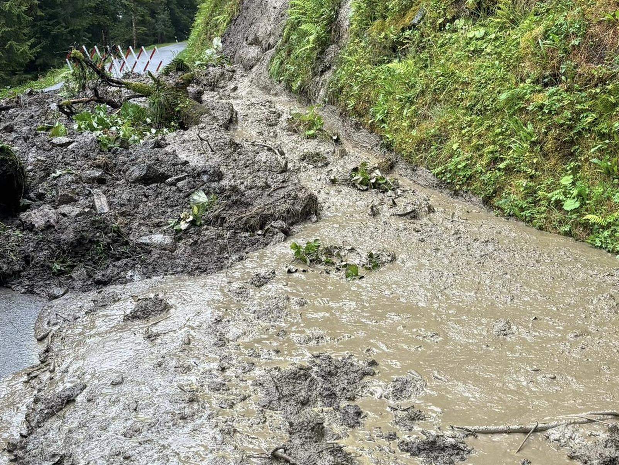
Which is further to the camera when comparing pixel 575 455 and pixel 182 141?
pixel 182 141

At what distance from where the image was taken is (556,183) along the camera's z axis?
6255 millimetres

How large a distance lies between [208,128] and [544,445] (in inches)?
320

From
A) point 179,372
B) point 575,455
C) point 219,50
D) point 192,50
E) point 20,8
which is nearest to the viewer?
point 575,455

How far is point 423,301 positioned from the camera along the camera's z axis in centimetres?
480

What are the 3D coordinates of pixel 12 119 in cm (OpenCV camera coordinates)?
(-674, -256, 1115)

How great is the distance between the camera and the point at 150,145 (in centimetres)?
886

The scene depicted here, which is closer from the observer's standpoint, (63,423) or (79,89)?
(63,423)

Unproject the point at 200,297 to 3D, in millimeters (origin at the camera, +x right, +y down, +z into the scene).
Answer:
(-1090, 645, 4941)

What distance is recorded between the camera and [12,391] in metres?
3.74

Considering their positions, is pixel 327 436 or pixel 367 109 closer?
pixel 327 436

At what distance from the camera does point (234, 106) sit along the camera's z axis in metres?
11.8

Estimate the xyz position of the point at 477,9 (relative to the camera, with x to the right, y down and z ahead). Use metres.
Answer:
(2.82, -3.74, 8.43)

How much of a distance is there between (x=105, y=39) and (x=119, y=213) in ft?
137

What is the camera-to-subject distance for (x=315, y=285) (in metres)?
5.13

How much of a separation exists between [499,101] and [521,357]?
4318 millimetres

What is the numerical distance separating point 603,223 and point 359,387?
3751 mm

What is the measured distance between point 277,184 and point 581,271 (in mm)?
4042

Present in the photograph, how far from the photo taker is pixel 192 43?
76.4 ft

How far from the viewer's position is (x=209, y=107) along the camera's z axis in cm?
1102

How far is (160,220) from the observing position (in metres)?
6.57

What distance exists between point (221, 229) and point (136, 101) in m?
6.24

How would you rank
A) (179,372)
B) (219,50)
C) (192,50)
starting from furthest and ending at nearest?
(192,50), (219,50), (179,372)
